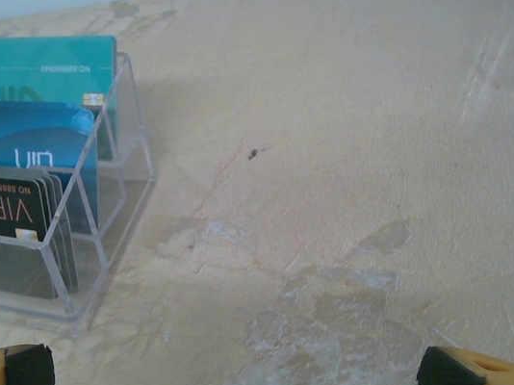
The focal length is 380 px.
In the left-right direction, the blue card at column 15, row 143 is displaced from the claw by 10.1 cm left.
In the pointing direction, the distance still to close between the jaws and the blue card at column 15, row 143 is 10.3 cm.
From the fingertips, the distance to the teal card at column 39, row 71 comes to 16.9 cm.
